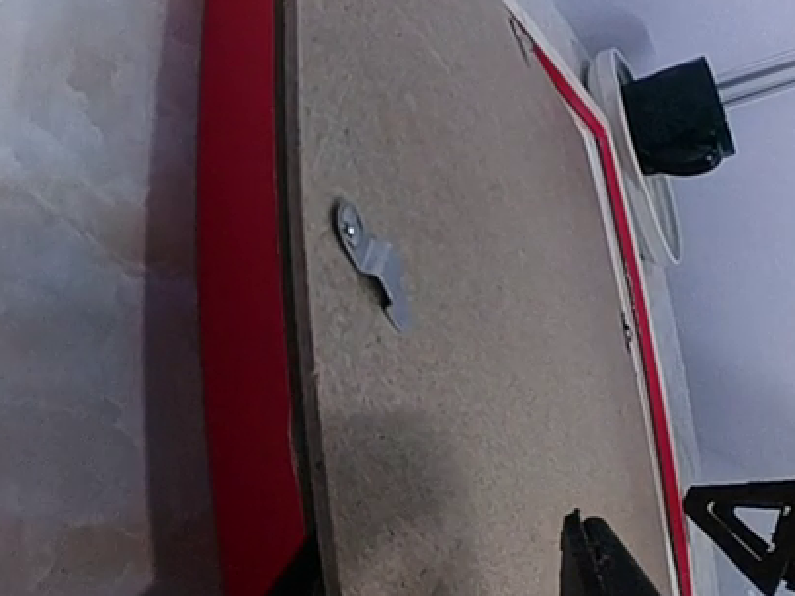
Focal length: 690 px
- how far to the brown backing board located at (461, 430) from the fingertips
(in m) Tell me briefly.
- 0.033m in a straight line.
